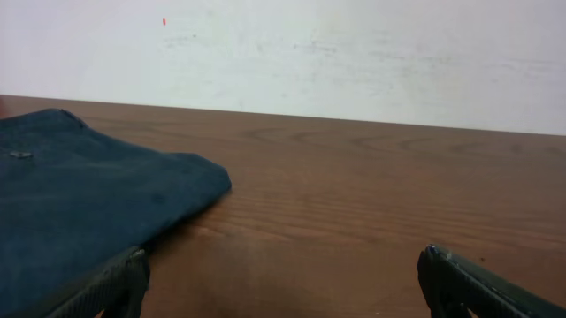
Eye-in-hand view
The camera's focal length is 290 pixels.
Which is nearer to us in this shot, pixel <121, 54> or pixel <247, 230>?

pixel <247, 230>

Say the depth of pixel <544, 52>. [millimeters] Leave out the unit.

551

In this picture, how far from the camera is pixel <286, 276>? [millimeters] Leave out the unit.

282

